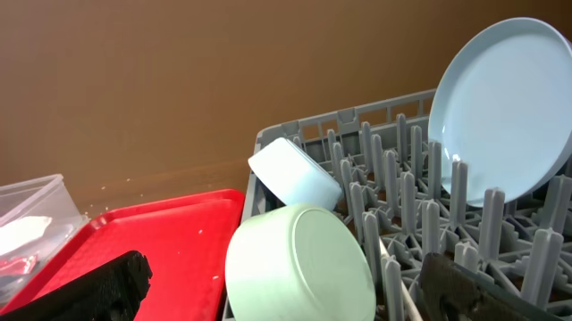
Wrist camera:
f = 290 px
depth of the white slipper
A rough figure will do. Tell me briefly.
There isn't a white slipper in this view.
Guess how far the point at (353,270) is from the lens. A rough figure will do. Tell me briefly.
In this image, the depth of the point at (353,270) is roughly 210 mm.
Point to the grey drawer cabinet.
I can't tell, because I don't see any grey drawer cabinet.
